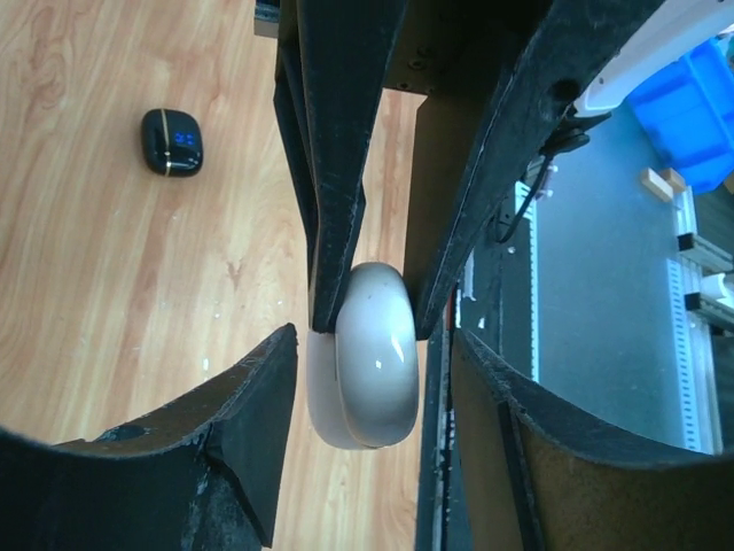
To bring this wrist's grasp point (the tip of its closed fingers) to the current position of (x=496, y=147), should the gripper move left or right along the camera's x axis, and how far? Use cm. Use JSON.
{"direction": "right", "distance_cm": 2.7}

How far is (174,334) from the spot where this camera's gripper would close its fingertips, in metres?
0.265

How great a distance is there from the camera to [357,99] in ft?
0.332

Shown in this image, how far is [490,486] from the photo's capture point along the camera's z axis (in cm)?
9.6

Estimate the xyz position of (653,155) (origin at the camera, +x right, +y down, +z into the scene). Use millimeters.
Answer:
(515, -215, 876)

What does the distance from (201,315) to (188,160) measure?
119mm

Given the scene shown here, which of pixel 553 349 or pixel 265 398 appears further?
pixel 553 349

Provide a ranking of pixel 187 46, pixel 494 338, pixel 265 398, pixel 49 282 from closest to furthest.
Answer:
pixel 265 398 → pixel 49 282 → pixel 187 46 → pixel 494 338

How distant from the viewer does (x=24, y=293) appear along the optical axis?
1.065ft

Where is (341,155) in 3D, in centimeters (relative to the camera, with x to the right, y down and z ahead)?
(-0.6, -2.6, 11.0)

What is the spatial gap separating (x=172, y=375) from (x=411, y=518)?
0.811 ft

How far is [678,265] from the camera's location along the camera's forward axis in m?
0.840

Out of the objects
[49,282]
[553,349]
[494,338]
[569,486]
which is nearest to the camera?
[569,486]

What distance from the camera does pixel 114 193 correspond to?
14.50 inches

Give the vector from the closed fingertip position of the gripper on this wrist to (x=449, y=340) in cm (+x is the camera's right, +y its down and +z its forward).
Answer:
(8.4, 4.9, 36.9)

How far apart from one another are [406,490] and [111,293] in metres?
0.299

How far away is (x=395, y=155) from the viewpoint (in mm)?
532

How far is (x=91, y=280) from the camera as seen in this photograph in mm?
347

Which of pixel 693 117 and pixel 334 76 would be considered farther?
pixel 693 117

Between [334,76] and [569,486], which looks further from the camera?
[334,76]

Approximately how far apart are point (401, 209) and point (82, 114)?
0.294 meters

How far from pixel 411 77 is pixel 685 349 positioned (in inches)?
32.90

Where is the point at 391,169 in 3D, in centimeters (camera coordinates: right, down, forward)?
(2.6, -11.2, 52.5)

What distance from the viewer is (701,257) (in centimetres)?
86.8

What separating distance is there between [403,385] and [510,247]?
1.645ft

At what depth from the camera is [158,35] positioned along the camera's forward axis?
16.38 inches

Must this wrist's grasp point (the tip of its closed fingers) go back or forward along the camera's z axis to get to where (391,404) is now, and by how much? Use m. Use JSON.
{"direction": "back", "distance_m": 0.020}
